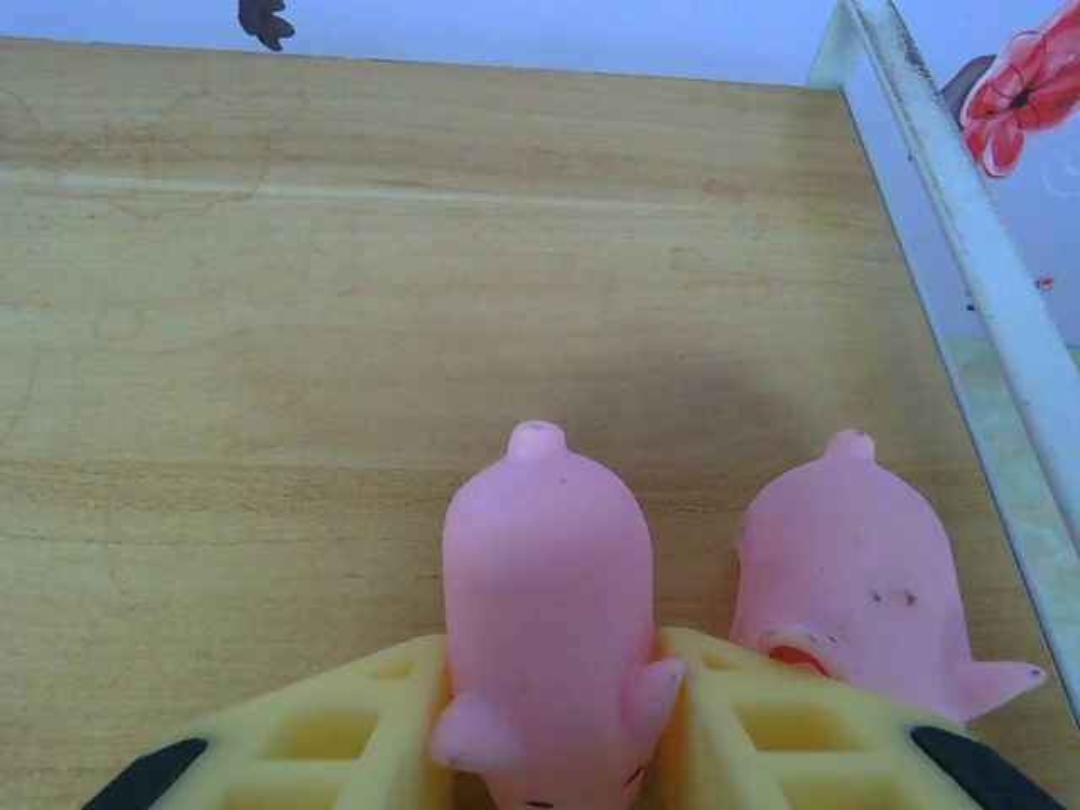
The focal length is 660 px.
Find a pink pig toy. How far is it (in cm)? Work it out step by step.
Pixel: (544, 574)
Edges: (447, 610), (654, 622)
Size in the image = √((654 - 447)² + (622 - 610)²) = 207 px
True size ≈ 2.5 cm
Distance = focal length × true size / size in the image = 660 × 2.5 / 207 = 8.0 cm
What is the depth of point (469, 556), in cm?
7.8
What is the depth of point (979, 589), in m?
0.112
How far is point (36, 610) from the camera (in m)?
0.101
